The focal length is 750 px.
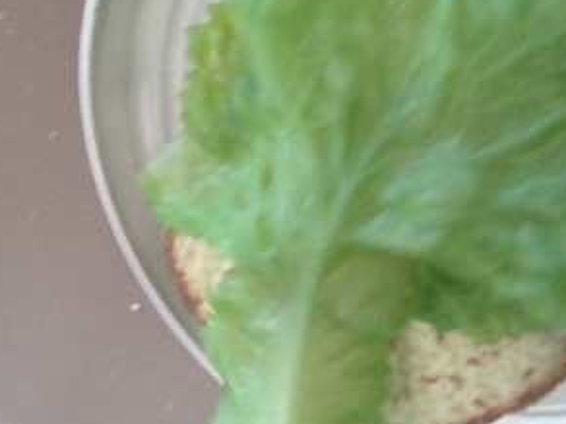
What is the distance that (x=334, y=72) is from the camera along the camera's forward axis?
0.426 feet

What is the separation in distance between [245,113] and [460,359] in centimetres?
9.7

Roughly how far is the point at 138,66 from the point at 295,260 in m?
0.099

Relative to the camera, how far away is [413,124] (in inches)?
5.14

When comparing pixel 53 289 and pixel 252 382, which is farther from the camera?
pixel 53 289

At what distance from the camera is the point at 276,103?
13.4cm

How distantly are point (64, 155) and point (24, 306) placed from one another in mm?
101

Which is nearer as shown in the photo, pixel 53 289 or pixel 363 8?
pixel 363 8

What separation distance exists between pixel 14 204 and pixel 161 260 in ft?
0.332

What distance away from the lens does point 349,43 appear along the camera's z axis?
13.0 cm

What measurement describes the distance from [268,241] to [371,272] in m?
0.020

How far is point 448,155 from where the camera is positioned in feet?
0.431

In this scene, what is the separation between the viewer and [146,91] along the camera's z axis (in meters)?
0.217

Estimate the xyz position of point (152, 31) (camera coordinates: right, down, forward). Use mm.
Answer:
(-36, -49, 206)

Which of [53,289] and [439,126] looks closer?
[439,126]

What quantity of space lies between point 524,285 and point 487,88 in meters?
0.036

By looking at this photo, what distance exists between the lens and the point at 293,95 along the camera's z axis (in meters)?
0.132

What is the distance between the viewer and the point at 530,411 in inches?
8.20

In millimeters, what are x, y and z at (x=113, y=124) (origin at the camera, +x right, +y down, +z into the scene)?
(-51, -26, 223)

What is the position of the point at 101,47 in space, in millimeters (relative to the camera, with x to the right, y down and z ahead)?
(-50, -46, 207)

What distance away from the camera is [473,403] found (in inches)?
8.08
